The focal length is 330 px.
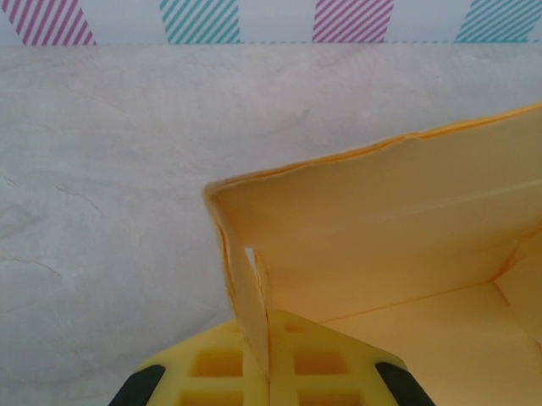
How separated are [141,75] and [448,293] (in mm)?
346

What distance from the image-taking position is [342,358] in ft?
0.222

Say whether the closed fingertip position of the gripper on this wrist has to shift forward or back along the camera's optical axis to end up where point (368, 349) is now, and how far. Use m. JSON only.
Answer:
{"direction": "back", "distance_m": 0.025}

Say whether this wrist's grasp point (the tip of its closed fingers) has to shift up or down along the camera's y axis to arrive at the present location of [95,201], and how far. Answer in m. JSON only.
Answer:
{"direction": "up", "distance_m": 0.037}

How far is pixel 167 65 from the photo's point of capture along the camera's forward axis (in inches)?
14.25

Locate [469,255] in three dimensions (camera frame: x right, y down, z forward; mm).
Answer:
(103, 26, 167)

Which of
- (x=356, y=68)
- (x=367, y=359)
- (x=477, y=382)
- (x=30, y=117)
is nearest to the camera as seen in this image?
(x=367, y=359)

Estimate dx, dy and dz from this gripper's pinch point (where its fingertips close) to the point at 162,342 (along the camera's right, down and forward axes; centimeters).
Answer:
(-6.4, 4.9, 10.9)

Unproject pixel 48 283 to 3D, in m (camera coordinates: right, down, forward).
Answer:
(-0.147, 0.054, 0.223)

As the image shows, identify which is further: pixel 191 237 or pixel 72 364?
pixel 191 237

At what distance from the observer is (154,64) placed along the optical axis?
363mm

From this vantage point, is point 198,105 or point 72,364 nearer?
point 72,364

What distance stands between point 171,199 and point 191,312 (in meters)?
0.092

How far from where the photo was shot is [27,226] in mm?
248

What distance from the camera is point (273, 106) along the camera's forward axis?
32.2cm

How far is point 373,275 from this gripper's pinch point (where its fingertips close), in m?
0.084

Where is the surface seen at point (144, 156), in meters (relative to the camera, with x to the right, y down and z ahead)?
(-0.105, -0.041, 0.287)

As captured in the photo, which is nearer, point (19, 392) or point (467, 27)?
point (19, 392)

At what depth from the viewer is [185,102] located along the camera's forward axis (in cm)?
32.7

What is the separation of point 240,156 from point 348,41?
0.752ft

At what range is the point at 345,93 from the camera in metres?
0.334

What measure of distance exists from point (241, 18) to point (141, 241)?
11.15 inches

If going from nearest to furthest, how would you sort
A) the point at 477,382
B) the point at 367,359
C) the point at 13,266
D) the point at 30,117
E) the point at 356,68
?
the point at 367,359
the point at 477,382
the point at 13,266
the point at 30,117
the point at 356,68

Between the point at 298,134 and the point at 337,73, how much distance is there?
0.341 feet

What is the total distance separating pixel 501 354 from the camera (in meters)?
0.187

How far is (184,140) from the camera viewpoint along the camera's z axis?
0.975 ft

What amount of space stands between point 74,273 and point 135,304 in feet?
0.167
